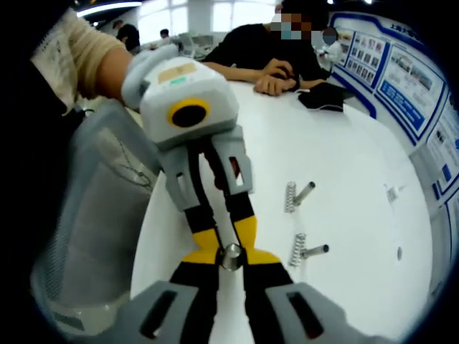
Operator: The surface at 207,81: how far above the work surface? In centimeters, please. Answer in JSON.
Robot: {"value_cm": 18.6}
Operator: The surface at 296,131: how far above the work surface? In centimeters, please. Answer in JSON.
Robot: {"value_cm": 0.0}
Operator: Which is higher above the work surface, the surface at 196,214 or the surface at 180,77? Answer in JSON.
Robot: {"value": "surface at 180,77"}
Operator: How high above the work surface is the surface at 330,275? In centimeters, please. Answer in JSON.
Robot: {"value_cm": 0.0}
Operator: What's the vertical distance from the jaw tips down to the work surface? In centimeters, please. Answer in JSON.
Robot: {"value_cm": 7.9}
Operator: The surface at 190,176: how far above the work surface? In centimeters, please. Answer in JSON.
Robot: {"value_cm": 10.9}
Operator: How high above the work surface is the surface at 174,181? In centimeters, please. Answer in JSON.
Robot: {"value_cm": 10.7}
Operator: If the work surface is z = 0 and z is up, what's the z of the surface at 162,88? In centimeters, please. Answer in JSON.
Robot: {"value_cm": 18.6}
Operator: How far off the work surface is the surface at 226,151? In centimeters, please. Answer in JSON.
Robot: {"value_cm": 12.0}
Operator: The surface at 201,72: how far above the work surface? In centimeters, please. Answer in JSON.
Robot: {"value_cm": 19.0}
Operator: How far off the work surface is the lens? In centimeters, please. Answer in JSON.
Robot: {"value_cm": 21.7}
